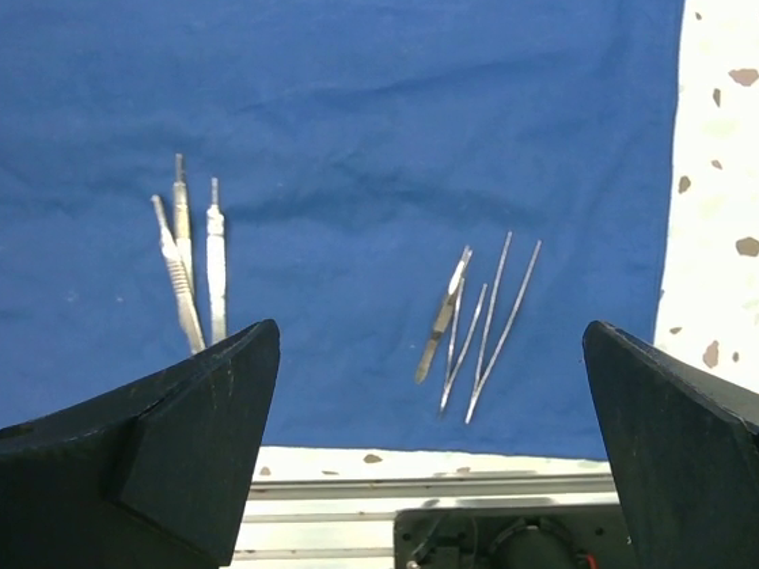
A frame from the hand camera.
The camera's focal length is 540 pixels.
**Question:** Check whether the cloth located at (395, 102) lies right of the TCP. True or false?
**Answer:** false

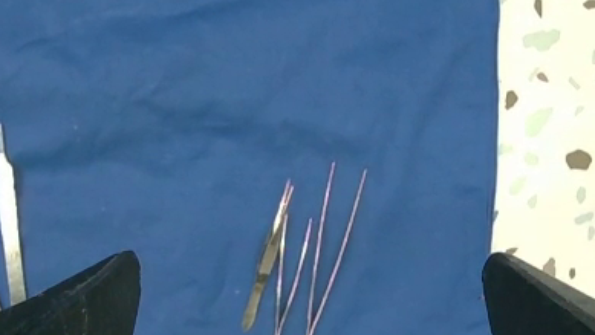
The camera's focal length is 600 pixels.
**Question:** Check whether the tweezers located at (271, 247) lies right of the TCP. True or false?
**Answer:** false

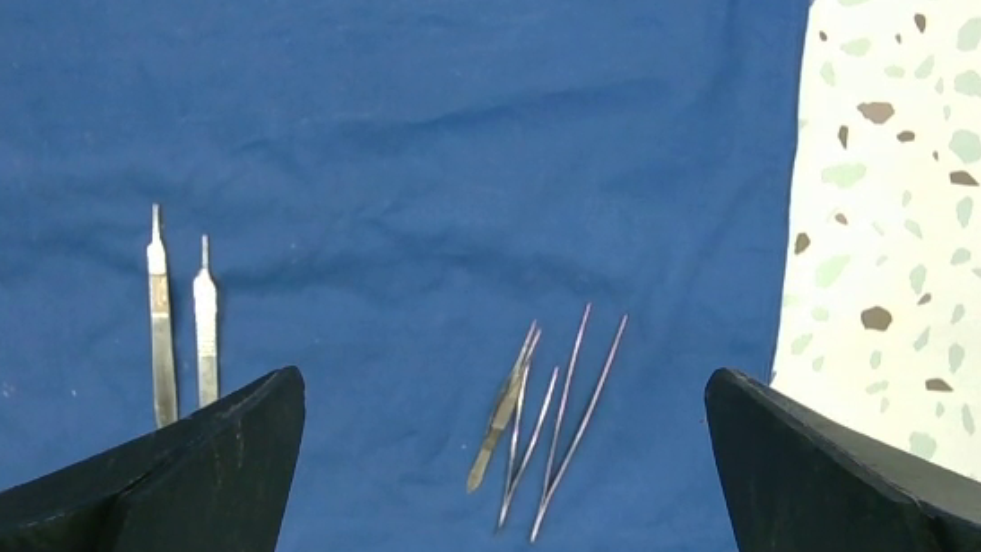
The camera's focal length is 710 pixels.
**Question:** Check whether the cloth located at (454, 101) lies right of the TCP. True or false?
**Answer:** false

